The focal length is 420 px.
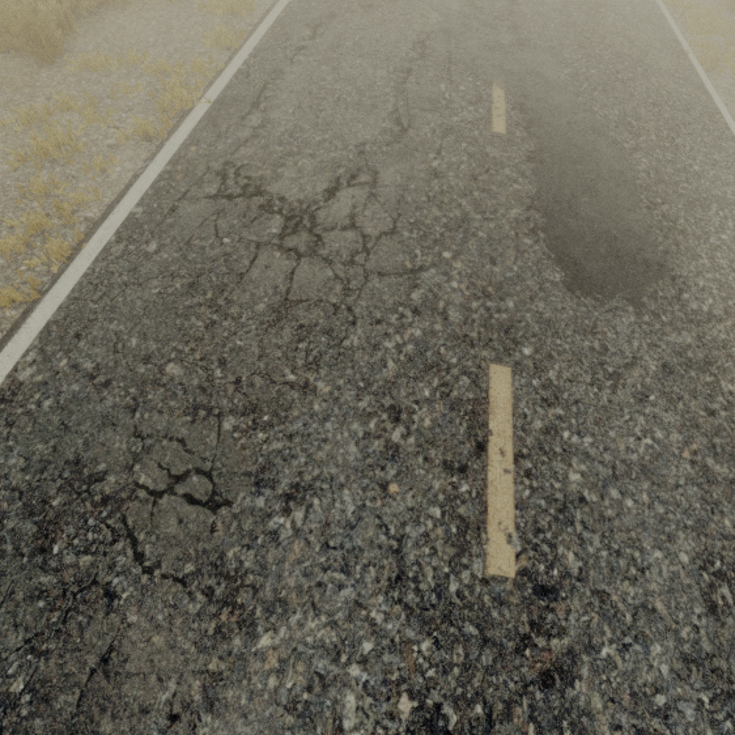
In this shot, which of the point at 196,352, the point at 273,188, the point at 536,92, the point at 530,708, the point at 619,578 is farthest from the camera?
the point at 536,92

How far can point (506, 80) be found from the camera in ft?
19.2

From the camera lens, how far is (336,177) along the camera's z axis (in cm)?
443

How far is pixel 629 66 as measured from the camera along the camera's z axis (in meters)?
6.58

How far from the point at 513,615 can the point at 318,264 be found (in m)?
2.99

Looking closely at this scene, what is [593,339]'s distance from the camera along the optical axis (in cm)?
350

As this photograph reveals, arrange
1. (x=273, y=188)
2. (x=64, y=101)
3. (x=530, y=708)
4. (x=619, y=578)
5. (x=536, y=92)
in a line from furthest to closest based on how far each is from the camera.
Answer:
(x=536, y=92)
(x=64, y=101)
(x=273, y=188)
(x=619, y=578)
(x=530, y=708)

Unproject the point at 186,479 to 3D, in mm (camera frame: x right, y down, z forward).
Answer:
(-1144, 706, 2731)

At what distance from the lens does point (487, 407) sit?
308cm

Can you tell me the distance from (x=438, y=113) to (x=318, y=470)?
15.7 ft

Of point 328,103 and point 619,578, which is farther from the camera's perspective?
point 328,103

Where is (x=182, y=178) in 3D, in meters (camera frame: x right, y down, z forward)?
(-1.90, -1.95, 4.35)

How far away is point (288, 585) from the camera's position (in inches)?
95.8

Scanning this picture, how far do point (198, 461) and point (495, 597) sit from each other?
6.61 feet

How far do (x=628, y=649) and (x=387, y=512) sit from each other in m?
1.55

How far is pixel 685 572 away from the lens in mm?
2592

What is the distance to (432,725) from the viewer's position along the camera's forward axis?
2141 millimetres

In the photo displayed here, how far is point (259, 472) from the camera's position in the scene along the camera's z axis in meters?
2.76

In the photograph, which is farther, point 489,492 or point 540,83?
point 540,83

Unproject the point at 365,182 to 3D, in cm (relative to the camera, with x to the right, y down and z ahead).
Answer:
(-1, -197, 440)

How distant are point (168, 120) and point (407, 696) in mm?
5856

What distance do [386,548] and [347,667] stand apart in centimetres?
61

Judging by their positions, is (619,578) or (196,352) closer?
(619,578)
